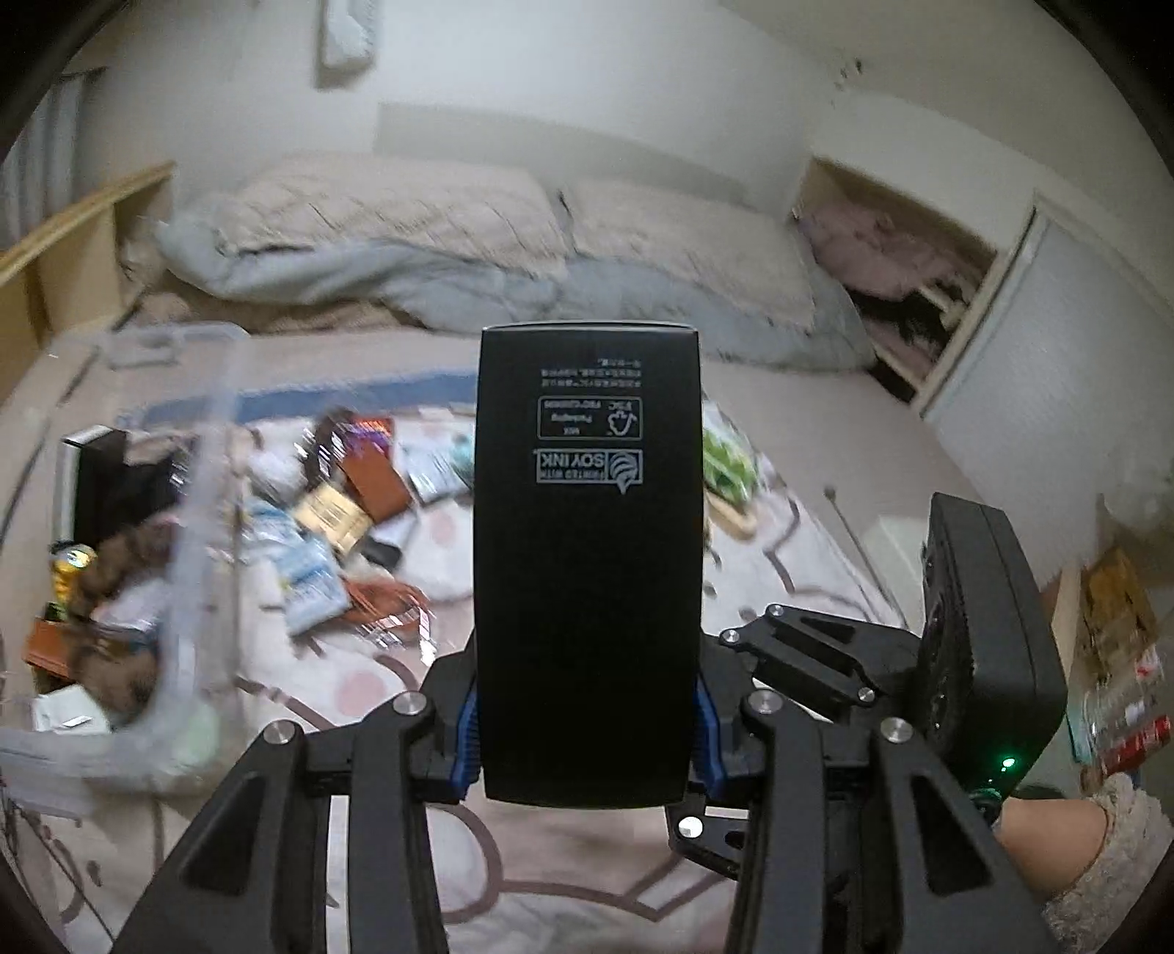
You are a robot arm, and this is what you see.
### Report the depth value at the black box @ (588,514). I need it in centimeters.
It's about 8.3 centimeters away.

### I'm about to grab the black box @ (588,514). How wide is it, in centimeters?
The black box @ (588,514): about 4.3 centimeters.

